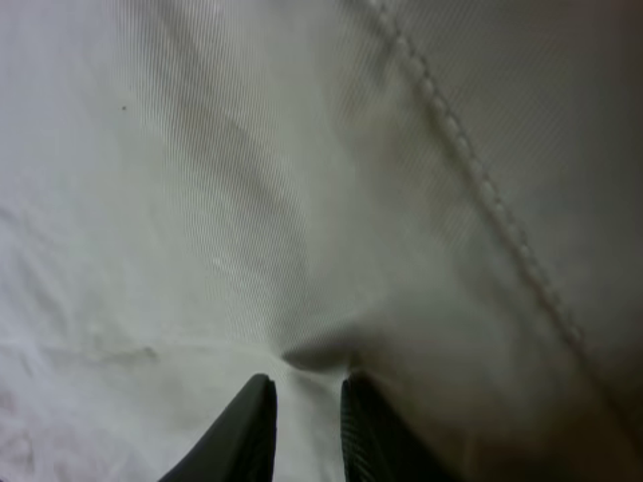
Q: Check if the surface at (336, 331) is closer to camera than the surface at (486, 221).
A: no
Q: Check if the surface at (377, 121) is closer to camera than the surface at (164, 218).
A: yes
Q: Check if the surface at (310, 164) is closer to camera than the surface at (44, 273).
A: yes
